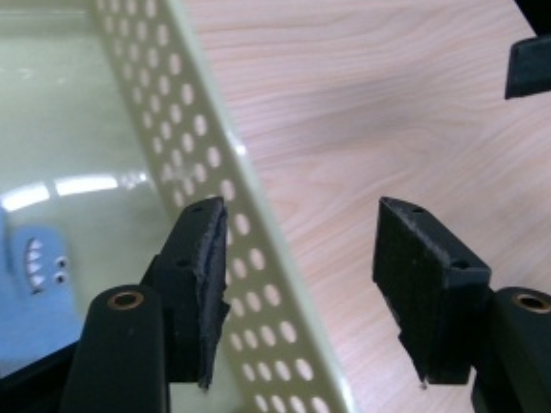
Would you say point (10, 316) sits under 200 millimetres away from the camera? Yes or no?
Yes.
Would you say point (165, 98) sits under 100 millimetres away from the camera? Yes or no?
No.
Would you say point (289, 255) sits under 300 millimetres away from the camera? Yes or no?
Yes.
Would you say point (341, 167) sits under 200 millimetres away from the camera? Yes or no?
No.
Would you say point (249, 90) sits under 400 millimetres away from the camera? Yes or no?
Yes.
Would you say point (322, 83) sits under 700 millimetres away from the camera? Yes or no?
Yes.
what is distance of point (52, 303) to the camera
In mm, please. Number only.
166
